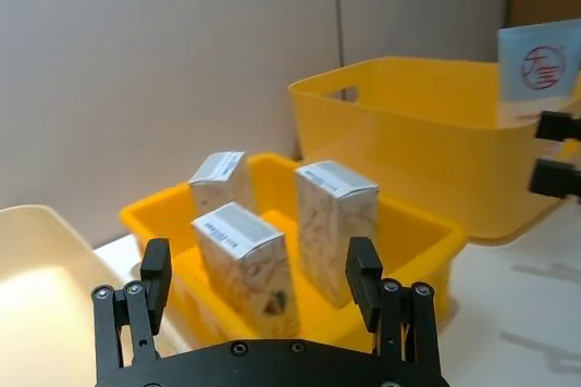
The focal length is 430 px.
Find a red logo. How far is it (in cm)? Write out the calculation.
Pixel: (544, 63)
Opposite edges: (543, 46), (543, 88)
Apparent span = 88 − 46 = 42 px
Physical span ≈ 3.5 cm
Depth = focal length × physical span / apparent span = 430 × 3.5 / 42 = 35.8 cm
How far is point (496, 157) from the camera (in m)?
0.35
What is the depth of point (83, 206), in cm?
46.7
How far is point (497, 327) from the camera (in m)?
0.30
